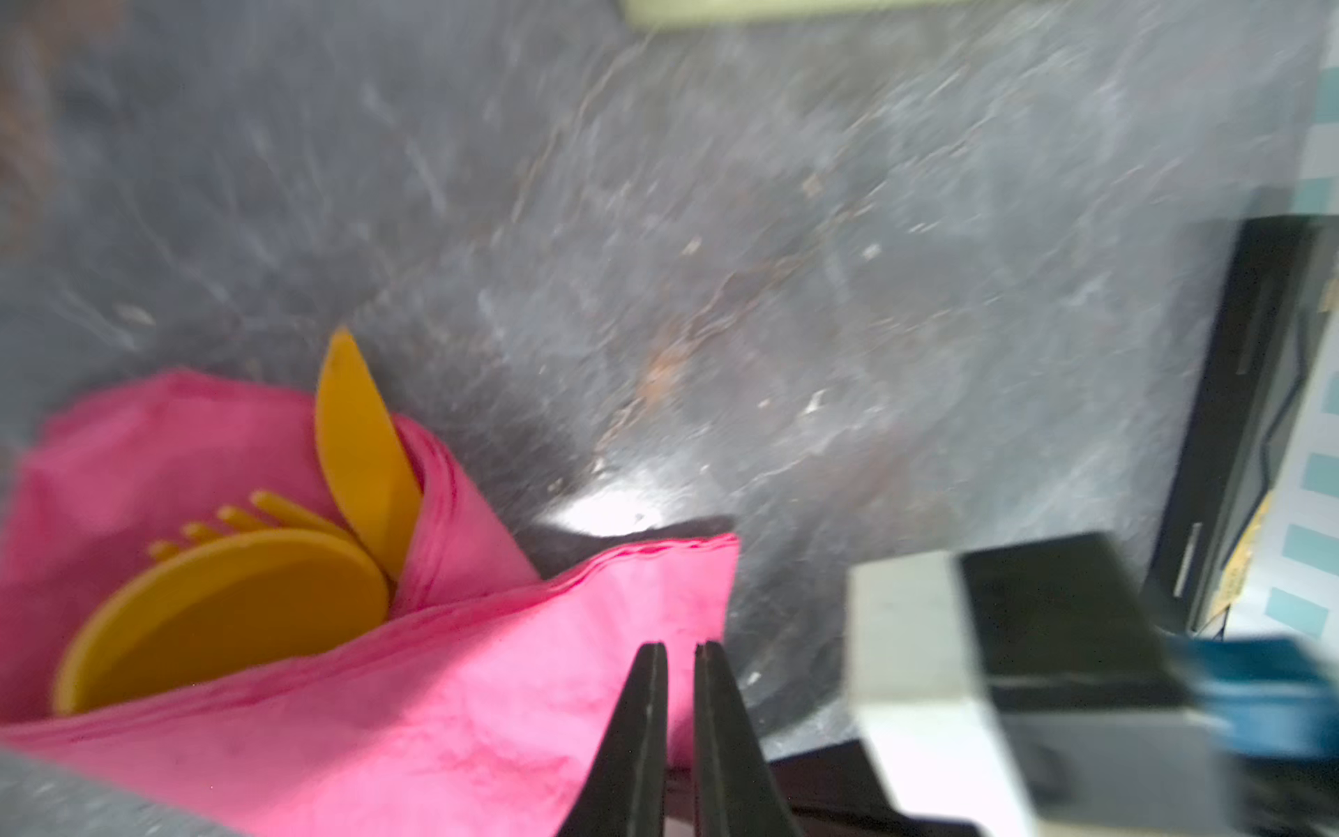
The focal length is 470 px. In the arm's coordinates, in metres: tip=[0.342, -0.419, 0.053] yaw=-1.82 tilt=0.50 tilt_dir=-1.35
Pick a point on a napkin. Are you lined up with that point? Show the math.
Napkin: at (434, 689)
Where the gripper would land: (613, 574)
Error right in the picture ≈ -0.044 m
Error up in the picture ≈ -0.004 m
Picture right, in the arm's axes = (cos(yaw), sin(yaw)) = (cos(-1.82), sin(-1.82)) = (-0.247, -0.969)
Picture up, in the arm's axes = (-sin(yaw), cos(yaw)) = (0.969, -0.247)
Move = error right * picture right + error up * picture up = -0.044 * (-0.247, -0.969) + (-0.004) * (0.969, -0.247) = (0.007, 0.044) m
Target = tip + move = (0.342, -0.419) + (0.007, 0.044) = (0.349, -0.375) m
Length of the move = sqrt(0.007^2 + 0.044^2) = 0.045 m
Lined up (within 0.02 m)? 0.045 >= 0.02, so no
